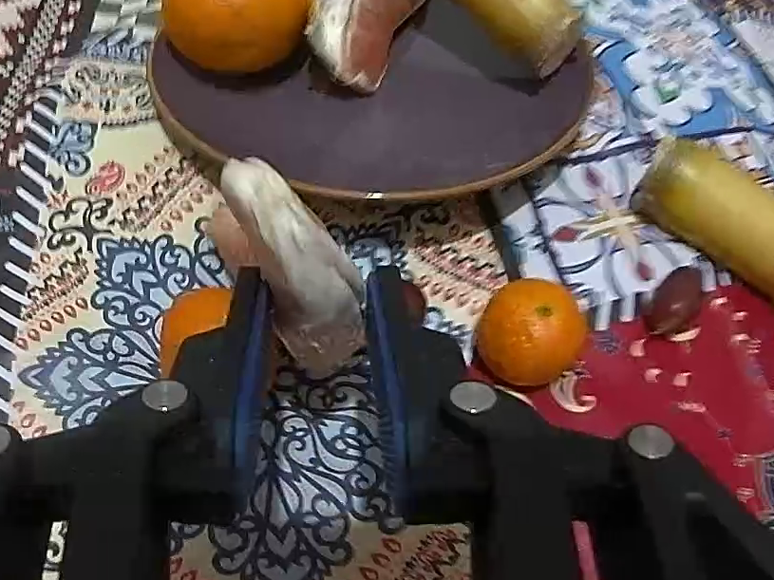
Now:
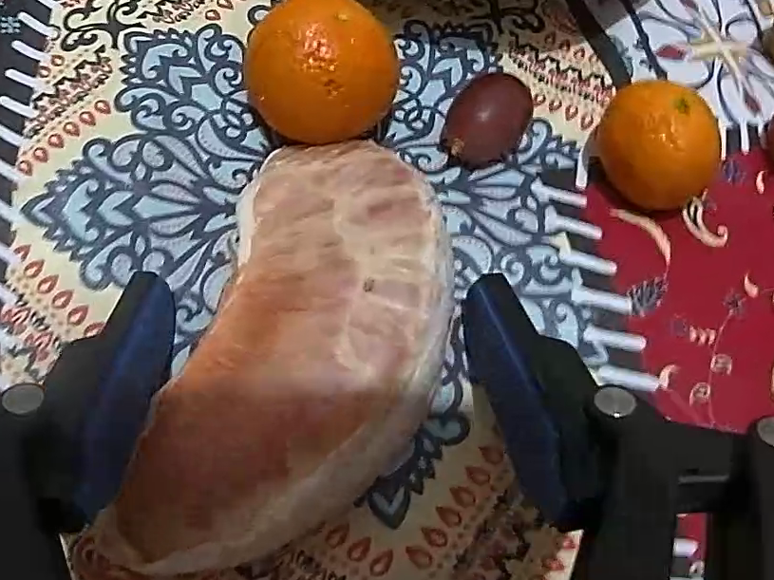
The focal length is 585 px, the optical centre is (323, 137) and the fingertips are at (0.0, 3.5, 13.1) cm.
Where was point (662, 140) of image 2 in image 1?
[521, 341]
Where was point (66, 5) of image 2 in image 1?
[51, 206]
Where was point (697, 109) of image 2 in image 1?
[560, 308]
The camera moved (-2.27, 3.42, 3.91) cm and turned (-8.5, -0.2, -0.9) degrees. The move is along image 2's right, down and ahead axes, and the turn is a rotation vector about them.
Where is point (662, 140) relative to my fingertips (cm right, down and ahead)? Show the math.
Match in image 1: (521, 341)
Lens distortion: too large to triangulate
Depth by eye ~ 12.0 cm
Right of the camera ~ 7.9 cm
Down from the camera ~ 0.1 cm
Offset = (right, down, depth) - fingertips = (7.9, 0.1, 12.0) - (0.0, 3.5, 13.1) = (7.9, -3.4, -1.1) cm
If I closed now, would that point be between the fingertips? no
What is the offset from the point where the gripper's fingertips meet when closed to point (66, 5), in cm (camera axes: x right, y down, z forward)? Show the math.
Match in image 1: (51, 206)
Lens distortion: too large to triangulate
Depth by eye ~ 16.2 cm
Right of the camera ~ -7.8 cm
Down from the camera ~ -4.0 cm
Offset = (right, down, depth) - fingertips = (-7.8, -4.0, 16.2) - (0.0, 3.5, 13.1) = (-7.8, -7.5, 3.1) cm
If I closed now, would that point be between the fingertips? no
